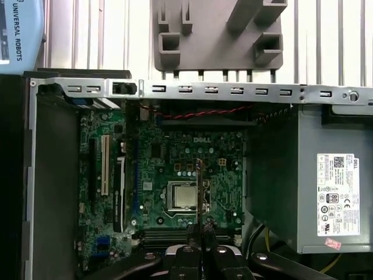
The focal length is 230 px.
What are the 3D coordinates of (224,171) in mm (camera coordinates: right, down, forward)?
(60, 44, 354)

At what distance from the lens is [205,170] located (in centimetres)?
35.2

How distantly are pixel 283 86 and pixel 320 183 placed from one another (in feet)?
0.32

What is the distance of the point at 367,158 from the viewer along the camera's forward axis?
0.22 metres

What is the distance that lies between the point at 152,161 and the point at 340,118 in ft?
0.79

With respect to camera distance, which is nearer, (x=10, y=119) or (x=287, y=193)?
(x=10, y=119)

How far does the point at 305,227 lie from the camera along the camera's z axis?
0.704 ft

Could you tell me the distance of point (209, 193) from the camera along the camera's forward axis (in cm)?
35.0

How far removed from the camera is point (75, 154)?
333 millimetres

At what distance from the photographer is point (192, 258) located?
0.10m

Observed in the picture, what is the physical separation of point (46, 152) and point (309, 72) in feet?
1.31

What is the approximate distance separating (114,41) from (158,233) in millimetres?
302

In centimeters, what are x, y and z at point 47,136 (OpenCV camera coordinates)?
(-15.2, -0.7, 25.2)

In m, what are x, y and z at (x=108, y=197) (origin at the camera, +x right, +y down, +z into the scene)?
(-0.114, 0.080, 0.340)

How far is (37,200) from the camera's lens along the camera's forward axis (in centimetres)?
20.1

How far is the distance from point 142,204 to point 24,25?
11.77 inches

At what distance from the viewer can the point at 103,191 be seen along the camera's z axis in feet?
1.07

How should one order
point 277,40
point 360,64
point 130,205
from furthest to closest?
1. point 360,64
2. point 277,40
3. point 130,205

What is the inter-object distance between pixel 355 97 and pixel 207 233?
0.603ft

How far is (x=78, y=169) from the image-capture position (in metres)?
0.34

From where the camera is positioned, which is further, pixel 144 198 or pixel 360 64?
pixel 360 64

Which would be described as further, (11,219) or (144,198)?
(144,198)

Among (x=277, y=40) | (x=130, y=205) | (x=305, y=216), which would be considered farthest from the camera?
(x=277, y=40)
